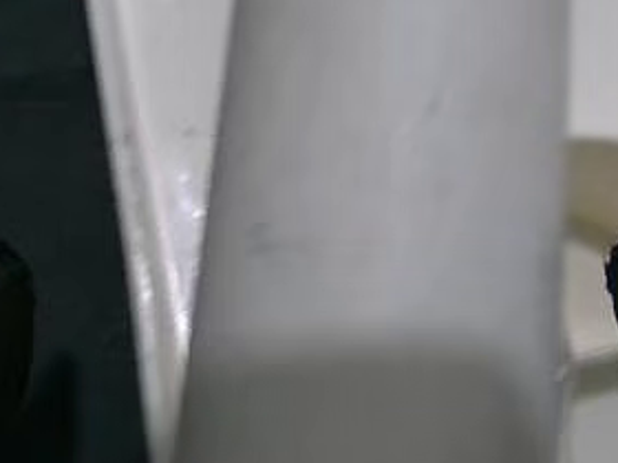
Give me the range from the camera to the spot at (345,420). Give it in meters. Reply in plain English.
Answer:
From the look of it, the spot at (345,420) is 0.088 meters from the camera.
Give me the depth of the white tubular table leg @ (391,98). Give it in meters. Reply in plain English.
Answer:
From the viewpoint of this photo, the white tubular table leg @ (391,98) is 0.100 meters away.
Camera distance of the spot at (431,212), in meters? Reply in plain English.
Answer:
From the viewpoint of this photo, the spot at (431,212) is 0.097 meters away.
